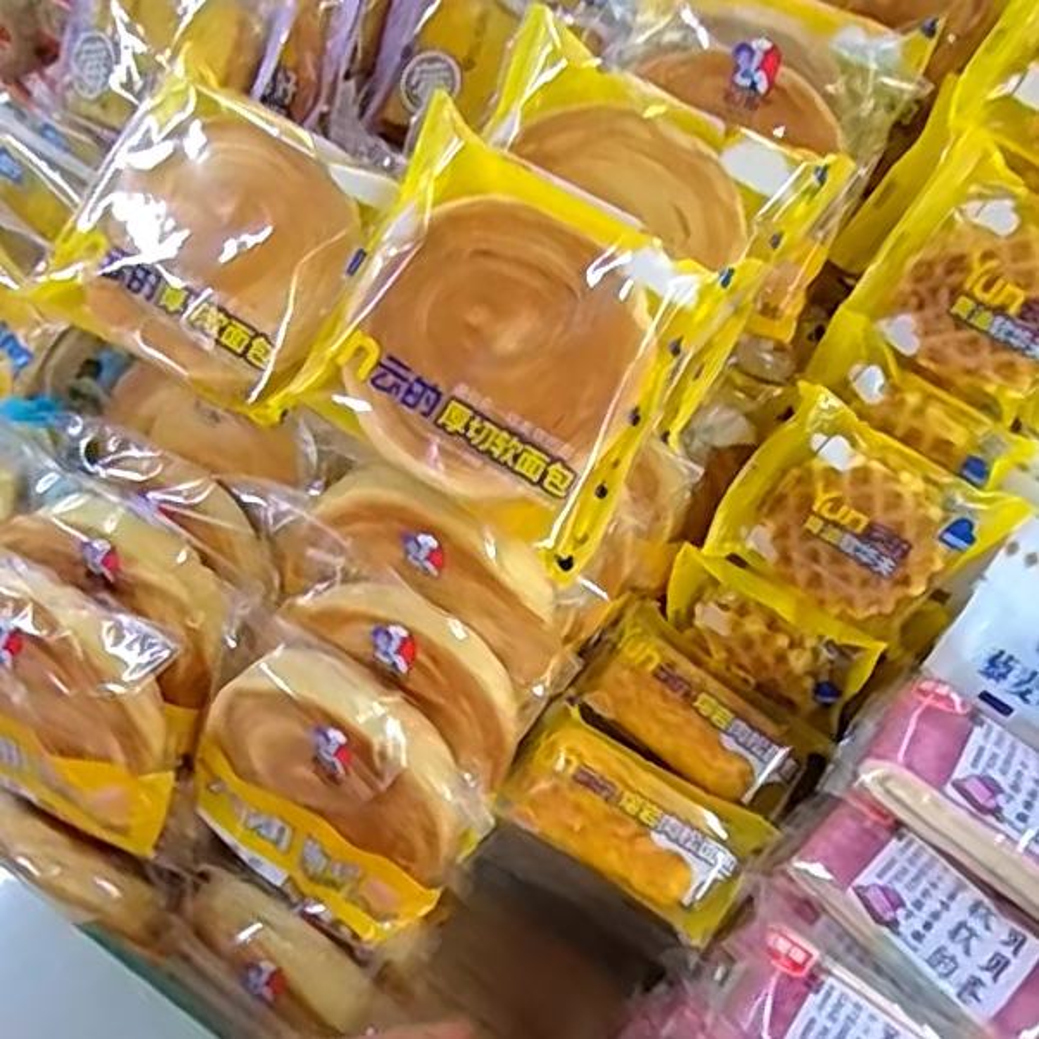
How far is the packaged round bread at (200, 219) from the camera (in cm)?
45.6
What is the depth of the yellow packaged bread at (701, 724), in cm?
49.8
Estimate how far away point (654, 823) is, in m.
0.45
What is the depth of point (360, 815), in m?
0.45
